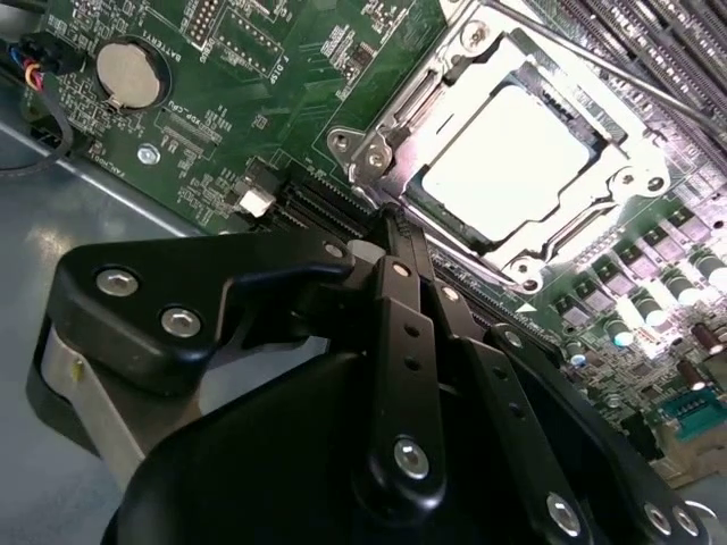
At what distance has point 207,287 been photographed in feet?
0.276

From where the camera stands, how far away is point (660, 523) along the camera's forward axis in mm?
78

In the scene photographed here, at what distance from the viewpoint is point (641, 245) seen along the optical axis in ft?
0.550

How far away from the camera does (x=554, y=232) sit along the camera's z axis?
164 mm

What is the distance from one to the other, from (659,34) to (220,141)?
0.462ft

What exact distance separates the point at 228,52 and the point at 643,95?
13.1 centimetres

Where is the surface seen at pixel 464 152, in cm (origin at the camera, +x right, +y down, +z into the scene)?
(3.3, -3.8, 14.6)

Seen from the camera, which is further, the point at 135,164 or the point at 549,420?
the point at 135,164

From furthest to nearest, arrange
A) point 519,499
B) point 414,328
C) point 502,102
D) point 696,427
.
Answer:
point 696,427, point 502,102, point 414,328, point 519,499

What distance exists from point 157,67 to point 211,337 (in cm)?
10.8

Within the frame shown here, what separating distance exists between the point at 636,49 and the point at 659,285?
94 millimetres

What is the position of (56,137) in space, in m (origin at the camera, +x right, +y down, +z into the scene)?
(-0.105, -0.045, 0.153)

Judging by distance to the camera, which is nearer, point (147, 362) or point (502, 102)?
point (147, 362)

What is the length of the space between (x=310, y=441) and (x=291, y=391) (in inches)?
0.40

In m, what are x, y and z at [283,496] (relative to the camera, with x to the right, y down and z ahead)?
(-0.010, 0.030, 0.060)

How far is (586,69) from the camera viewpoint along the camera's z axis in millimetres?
136

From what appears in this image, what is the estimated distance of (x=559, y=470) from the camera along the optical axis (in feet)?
0.249

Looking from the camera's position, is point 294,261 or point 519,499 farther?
point 294,261

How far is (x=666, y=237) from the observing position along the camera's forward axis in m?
0.159

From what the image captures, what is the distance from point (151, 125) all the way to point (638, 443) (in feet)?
0.825

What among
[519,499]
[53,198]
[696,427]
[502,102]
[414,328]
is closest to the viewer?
[519,499]

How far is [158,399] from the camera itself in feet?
0.237

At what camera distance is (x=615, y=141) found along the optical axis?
5.67 inches
